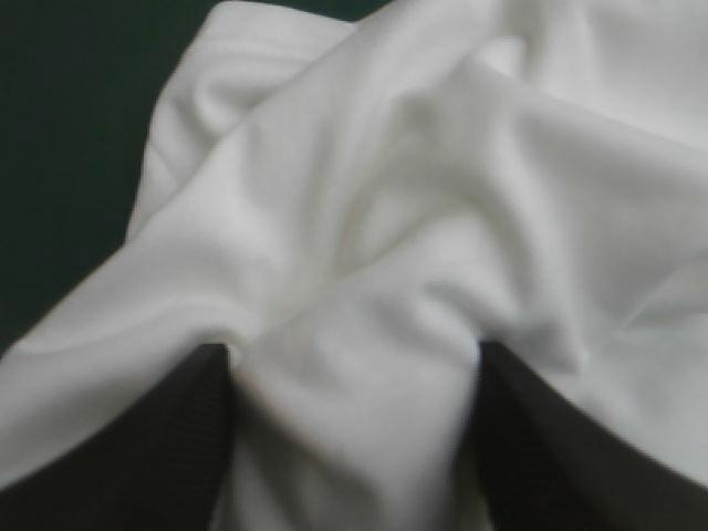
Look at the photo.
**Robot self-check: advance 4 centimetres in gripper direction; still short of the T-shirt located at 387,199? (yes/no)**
no

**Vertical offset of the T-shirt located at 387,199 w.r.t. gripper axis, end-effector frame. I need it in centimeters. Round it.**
up by 3 centimetres

